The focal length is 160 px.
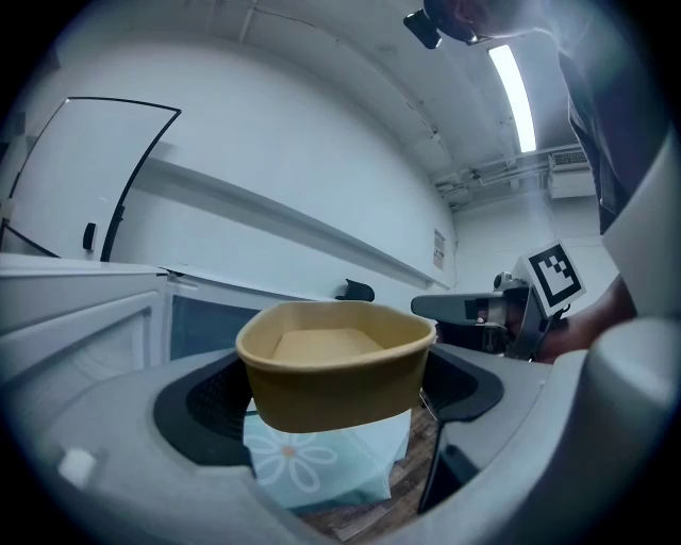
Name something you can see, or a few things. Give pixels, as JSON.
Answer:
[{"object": "food container", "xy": [334, 366]}]

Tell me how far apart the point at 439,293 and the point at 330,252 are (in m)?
2.098

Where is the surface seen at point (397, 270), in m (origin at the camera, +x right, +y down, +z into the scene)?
(0.659, 0.006, 1.788)

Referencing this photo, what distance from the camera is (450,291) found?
2509 mm

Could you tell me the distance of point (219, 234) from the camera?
2.696 ft

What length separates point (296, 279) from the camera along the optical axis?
1.110 m

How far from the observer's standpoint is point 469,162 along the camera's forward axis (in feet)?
5.718

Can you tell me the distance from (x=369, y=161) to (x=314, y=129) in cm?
60.5

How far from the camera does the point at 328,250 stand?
1264mm

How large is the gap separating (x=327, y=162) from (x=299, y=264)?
2.665 ft

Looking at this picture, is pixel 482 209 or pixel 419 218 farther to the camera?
pixel 482 209

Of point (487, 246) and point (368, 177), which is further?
point (487, 246)

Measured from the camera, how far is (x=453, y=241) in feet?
8.548

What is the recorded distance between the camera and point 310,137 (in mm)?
1006

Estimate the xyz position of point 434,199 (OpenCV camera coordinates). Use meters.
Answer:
(1.501, -1.127, 2.221)

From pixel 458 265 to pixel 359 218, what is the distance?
7.689 feet

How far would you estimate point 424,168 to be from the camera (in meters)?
2.064

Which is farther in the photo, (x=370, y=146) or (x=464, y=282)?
(x=464, y=282)
